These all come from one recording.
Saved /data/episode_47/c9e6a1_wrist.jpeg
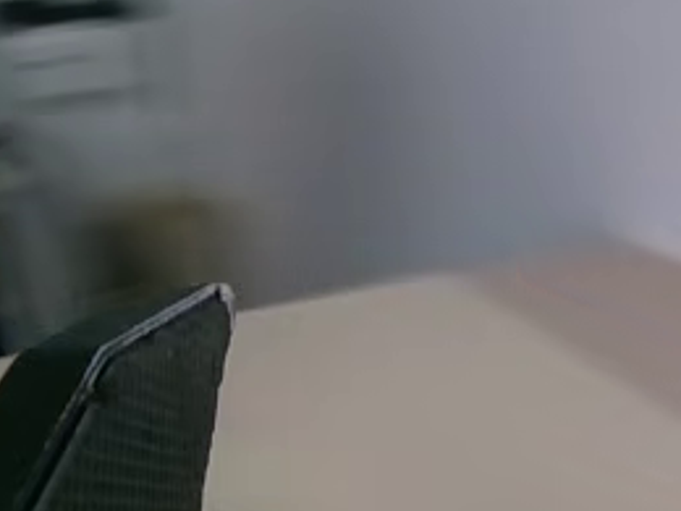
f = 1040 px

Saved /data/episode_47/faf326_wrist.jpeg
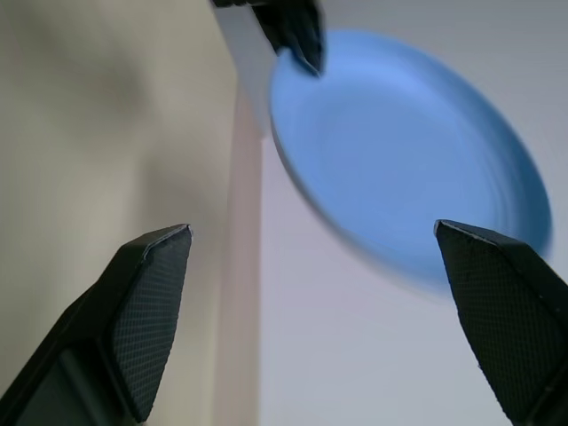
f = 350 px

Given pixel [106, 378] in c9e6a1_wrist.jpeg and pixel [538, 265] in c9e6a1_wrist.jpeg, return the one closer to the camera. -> Pixel [106, 378] in c9e6a1_wrist.jpeg is nearer.
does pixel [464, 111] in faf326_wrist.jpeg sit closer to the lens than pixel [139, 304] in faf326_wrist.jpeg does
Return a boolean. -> false
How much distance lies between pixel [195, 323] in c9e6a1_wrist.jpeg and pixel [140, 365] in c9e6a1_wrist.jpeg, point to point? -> Just about 1.1 centimeters.
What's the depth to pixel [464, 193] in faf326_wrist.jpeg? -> Roughly 24.2 centimeters.
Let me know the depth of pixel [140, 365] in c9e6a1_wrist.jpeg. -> Somewhere near 8.1 centimeters.
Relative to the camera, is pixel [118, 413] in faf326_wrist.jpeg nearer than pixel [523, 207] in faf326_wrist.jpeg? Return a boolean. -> true
